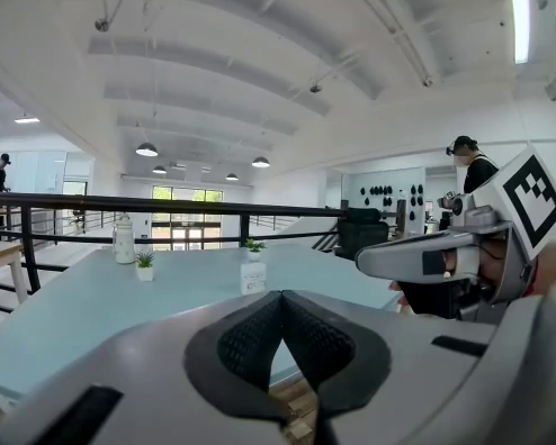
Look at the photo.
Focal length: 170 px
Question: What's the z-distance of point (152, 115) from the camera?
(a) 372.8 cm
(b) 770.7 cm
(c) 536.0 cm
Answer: a

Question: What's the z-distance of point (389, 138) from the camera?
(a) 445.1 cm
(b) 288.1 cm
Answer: b

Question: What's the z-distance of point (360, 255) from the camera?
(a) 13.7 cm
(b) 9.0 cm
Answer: a

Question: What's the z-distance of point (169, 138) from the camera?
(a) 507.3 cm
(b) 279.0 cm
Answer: a

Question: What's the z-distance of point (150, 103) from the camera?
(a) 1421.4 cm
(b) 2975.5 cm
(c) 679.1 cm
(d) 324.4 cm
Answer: d

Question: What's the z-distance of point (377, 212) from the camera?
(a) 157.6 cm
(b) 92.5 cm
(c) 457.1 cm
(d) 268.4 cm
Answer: a

